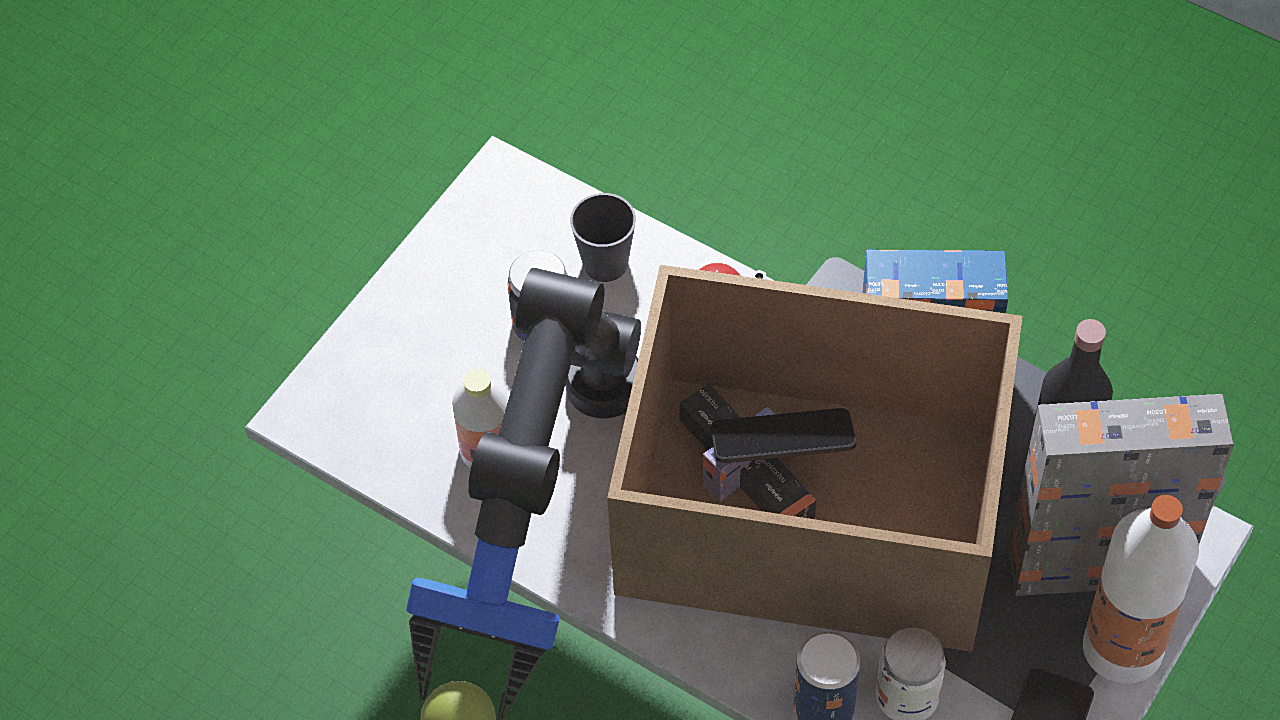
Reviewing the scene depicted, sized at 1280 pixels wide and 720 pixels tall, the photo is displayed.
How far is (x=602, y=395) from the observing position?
113.33 inches

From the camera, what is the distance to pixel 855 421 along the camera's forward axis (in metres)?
2.886

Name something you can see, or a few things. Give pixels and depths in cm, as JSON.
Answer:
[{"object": "bottle", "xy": [477, 410], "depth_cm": 277.2}, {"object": "box", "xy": [1110, 481], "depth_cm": 255.5}]

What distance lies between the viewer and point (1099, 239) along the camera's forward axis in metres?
3.873

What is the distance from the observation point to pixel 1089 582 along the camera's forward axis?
2.744m

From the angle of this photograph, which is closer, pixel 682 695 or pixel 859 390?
pixel 859 390

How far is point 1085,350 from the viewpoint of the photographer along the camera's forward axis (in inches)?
102.20

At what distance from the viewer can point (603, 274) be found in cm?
298.9

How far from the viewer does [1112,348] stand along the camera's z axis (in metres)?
3.764

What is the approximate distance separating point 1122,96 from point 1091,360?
1.507 metres

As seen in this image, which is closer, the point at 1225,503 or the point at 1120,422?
the point at 1120,422

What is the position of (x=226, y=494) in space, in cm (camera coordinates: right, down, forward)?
(-60.8, 19.8, 366.2)

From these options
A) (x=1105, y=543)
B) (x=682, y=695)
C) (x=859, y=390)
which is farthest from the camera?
(x=682, y=695)

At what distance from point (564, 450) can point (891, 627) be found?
440 millimetres

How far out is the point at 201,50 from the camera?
4121 millimetres

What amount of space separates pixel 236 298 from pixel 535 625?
1.459 meters

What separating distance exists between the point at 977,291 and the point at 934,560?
0.335 meters

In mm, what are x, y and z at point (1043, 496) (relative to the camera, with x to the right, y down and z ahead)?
(417, 141, 2574)
